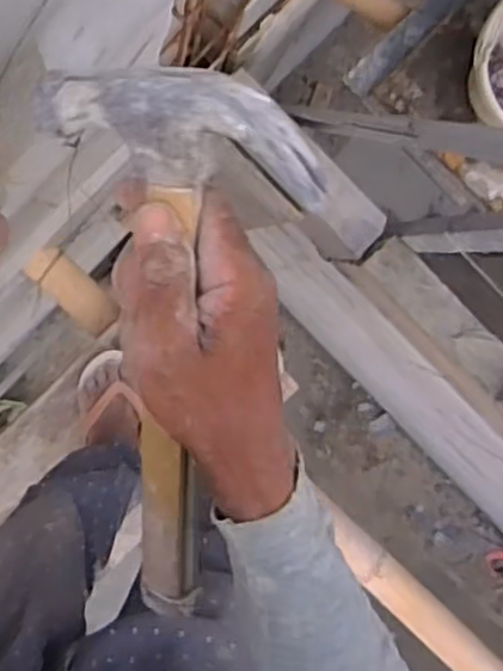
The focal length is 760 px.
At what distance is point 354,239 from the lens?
1.271 m

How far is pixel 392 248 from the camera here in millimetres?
1276

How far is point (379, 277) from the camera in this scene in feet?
4.226

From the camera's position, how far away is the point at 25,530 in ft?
2.652

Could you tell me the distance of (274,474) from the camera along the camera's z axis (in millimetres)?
342

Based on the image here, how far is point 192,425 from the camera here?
1.060ft

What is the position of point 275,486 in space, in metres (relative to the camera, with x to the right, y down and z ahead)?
(0.009, 0.065, 0.343)

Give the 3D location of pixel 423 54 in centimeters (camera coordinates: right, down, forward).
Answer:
(30.2, -49.9, 134.4)

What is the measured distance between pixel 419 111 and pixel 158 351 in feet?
3.736

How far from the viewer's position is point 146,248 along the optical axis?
0.316 meters

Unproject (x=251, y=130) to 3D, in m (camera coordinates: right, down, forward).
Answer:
(0.000, -0.079, 0.290)

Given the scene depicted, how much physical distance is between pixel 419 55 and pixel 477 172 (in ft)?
0.746

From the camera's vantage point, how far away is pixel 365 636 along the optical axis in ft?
1.221

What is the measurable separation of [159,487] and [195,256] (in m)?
0.138

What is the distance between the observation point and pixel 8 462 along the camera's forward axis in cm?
131.7
